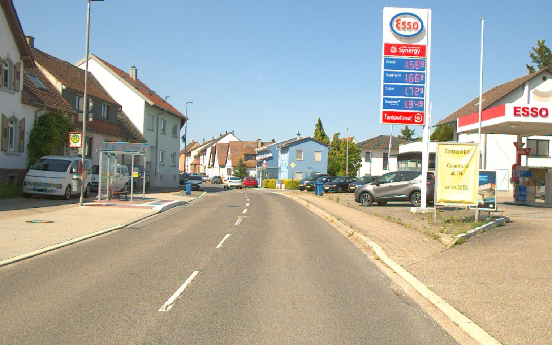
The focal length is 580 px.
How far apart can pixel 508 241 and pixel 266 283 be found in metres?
7.16

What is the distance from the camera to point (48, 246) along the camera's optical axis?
12.3 m

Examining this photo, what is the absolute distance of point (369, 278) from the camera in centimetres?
878

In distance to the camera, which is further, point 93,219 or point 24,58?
point 24,58

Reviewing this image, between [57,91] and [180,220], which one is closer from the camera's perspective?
[180,220]

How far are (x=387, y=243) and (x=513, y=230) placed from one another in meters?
5.34

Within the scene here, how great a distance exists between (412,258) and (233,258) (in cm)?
331

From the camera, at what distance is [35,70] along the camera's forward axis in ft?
118

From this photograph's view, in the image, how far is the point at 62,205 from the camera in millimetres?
24451

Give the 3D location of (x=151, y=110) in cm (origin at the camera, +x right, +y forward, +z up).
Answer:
(-1111, 5270, 524)

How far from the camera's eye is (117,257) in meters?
10.8

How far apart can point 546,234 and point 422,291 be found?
8.42m

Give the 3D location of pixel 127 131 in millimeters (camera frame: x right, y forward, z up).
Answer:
(-11798, 47220, 3095)

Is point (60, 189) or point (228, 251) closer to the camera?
point (228, 251)

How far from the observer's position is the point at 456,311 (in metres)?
6.41

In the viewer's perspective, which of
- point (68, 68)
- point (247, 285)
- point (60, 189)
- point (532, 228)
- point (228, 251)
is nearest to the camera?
point (247, 285)

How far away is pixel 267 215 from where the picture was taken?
22.5 m

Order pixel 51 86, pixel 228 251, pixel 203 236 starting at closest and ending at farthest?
pixel 228 251 < pixel 203 236 < pixel 51 86

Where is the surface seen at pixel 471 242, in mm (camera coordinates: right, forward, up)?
(4383, 12878, -1498)

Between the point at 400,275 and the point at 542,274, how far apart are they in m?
2.19

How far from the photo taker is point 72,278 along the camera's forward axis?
8.66m

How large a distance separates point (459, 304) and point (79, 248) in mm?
8220

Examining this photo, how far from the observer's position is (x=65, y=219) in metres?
18.4
